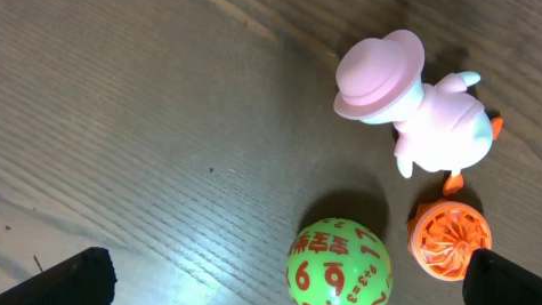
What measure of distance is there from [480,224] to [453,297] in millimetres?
63

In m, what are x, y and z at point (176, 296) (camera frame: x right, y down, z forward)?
(-0.069, 0.105, 0.277)

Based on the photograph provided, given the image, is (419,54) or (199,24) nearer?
(419,54)

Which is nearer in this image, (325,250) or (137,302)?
(325,250)

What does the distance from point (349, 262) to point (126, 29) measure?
0.222 meters

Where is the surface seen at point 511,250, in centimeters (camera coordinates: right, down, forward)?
(17.4, 7.1, 26.4)

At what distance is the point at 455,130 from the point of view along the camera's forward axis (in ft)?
0.712

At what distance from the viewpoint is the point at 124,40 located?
270 millimetres

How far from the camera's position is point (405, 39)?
0.705 feet

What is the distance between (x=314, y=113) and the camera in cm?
26.6

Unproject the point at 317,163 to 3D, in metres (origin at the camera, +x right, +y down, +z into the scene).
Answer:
(0.034, 0.008, 0.267)

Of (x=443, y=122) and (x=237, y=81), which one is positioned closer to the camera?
(x=443, y=122)

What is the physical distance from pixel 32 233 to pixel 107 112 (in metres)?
0.107

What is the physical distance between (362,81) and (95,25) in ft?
0.650

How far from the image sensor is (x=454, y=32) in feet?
0.847

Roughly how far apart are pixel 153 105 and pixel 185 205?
7.6 centimetres

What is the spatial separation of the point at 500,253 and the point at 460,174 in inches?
2.59

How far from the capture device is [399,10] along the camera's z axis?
25.9cm

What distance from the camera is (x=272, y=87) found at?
0.267 m

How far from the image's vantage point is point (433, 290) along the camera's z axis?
0.879ft

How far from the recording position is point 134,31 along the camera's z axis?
27.0 centimetres
